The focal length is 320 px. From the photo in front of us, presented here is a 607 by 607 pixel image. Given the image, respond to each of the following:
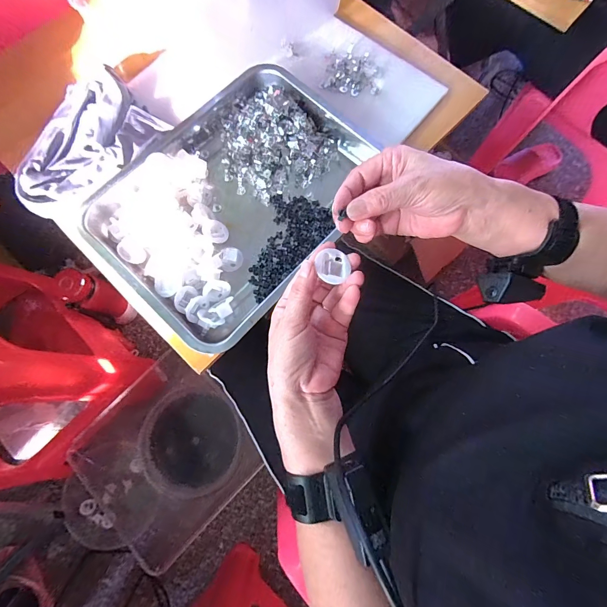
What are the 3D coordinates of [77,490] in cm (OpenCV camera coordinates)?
(-64.1, 53.2, 91.2)

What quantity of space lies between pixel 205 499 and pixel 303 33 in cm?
106.3

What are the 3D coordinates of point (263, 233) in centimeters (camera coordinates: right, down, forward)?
(-5.6, -9.8, 45.0)

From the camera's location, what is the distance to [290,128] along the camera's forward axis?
1.506 ft

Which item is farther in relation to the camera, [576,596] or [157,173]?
[157,173]

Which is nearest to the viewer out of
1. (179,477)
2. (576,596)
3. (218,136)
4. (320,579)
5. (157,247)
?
(576,596)

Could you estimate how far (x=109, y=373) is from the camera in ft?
2.404

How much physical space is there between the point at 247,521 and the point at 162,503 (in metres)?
0.239

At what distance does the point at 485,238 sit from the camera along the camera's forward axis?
310mm

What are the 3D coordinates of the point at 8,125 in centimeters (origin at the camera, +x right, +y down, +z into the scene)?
(-46.6, -28.2, 50.8)

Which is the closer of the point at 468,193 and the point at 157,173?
the point at 468,193

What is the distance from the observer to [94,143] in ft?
1.505

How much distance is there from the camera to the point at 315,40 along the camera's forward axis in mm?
521

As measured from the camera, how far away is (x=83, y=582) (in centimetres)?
94.8

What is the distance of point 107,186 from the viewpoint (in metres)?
0.420

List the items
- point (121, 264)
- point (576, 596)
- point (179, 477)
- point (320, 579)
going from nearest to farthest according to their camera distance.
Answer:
point (576, 596) < point (320, 579) < point (121, 264) < point (179, 477)

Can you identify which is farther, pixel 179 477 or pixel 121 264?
pixel 179 477

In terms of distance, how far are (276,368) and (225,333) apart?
0.149 m

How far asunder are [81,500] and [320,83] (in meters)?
1.184

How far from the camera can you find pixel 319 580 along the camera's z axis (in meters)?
0.264

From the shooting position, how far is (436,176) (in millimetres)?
267

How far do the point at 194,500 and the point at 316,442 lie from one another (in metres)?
0.734

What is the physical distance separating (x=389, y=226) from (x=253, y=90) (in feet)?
1.093
